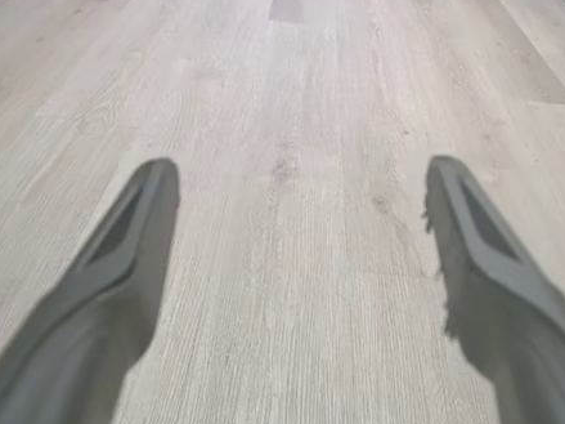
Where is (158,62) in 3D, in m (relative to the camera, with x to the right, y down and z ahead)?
(-0.262, -0.313, 1.307)

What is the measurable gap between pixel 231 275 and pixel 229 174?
0.223 metres

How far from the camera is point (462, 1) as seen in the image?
5.989ft

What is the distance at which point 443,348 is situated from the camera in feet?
2.553

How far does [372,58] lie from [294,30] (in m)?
0.227

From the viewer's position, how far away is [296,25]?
153.8cm

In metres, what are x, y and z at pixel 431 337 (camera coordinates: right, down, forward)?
(0.180, 0.148, 0.788)

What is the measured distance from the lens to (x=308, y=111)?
3.929 feet

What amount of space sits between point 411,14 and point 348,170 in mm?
832

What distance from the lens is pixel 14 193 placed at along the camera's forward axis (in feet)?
3.045

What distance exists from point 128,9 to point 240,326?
1.017m

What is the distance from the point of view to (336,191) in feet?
3.308

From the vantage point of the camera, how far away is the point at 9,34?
4.384 feet

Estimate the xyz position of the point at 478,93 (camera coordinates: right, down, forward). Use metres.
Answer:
(0.423, -0.255, 1.331)

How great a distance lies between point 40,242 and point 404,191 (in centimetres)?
54.3

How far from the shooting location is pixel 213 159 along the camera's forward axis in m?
1.047

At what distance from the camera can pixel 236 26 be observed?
1499 millimetres
